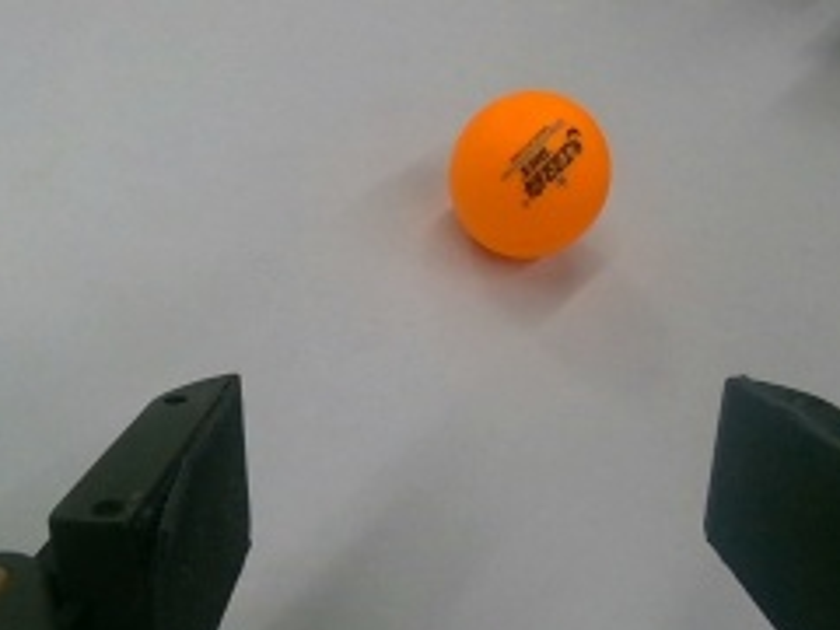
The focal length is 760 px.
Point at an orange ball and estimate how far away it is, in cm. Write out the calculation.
Position in the image: (530, 166)
Endpoints: (530, 92), (530, 257)
Span in the image = 257 - 92 = 165 px
Actual span ≈ 3.8 cm
Distance from the camera = focal length × actual span / span in the image = 760 × 3.8 / 165 = 17.5 cm
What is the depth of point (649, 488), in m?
0.172
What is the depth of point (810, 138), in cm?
27.1
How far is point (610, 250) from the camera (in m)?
0.215
